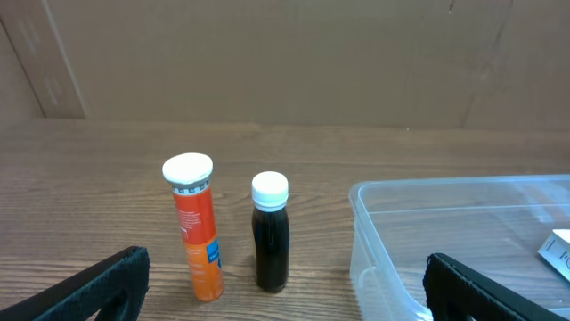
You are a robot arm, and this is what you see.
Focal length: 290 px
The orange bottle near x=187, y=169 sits 12.6 centimeters from the gripper's fingertips.
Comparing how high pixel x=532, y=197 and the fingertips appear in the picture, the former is higher.
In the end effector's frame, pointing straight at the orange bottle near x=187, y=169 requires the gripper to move down.
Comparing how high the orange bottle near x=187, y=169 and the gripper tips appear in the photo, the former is higher.
